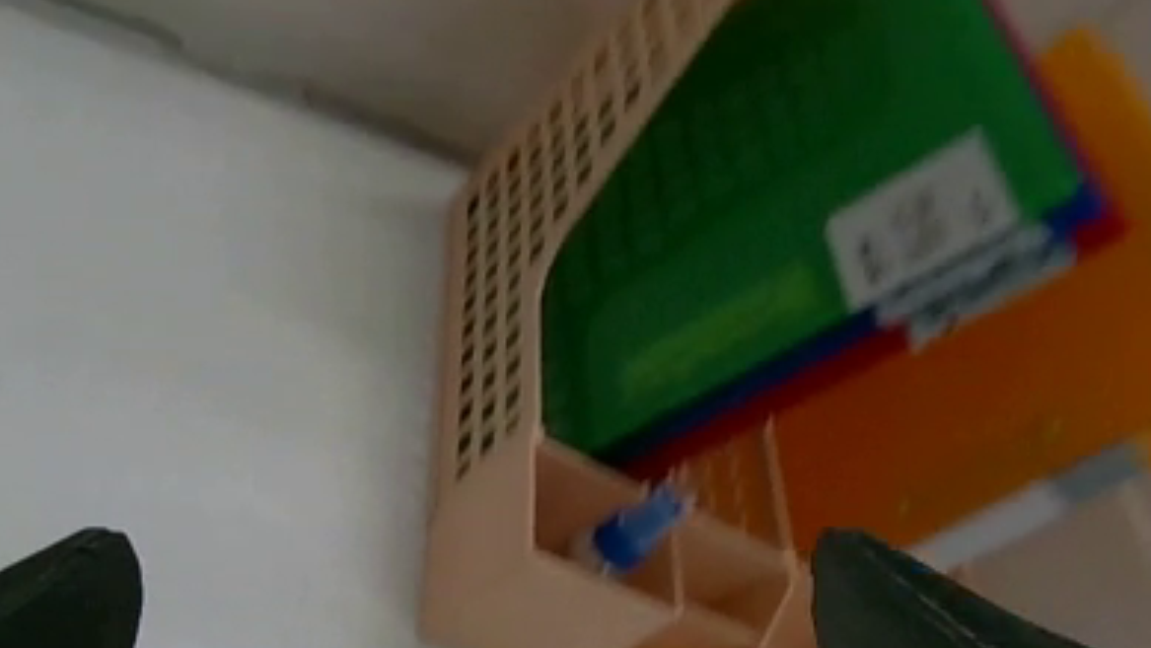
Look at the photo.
which direction does the small bottle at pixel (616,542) need to be dragged to reach the white label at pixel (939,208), right or left? Right.
Taking the white label as the reference point, is the peach file rack at pixel (696,643) to the right or to the left in the picture? Left.
in the photo, does the white label have to go down or up to get to the peach file rack at pixel (696,643)? Down.
Where is the small bottle vertically in the frame compared to the peach file rack at pixel (696,643), up or down? Up.
